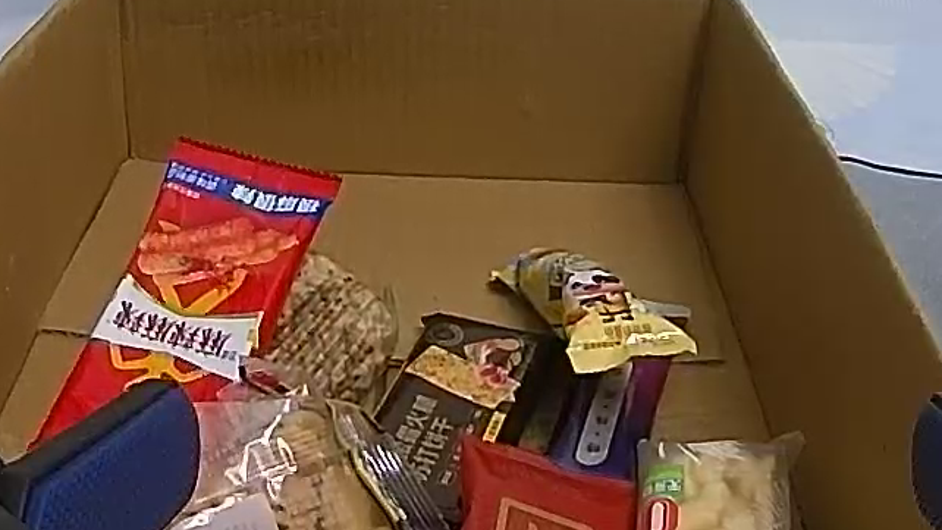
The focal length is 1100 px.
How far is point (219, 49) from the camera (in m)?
0.473
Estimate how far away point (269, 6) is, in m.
0.465
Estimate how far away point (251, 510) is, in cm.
25.3
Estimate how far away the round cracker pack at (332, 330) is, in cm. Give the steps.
Physical span ≈ 4.1 cm
Opposite edges: (282, 311), (393, 353)
Apparent span = √((393 − 282)² + (353 − 311)²) = 119 px
Distance = focal length × physical span / apparent span = 1100 × 4.1 / 119 = 37.9 cm
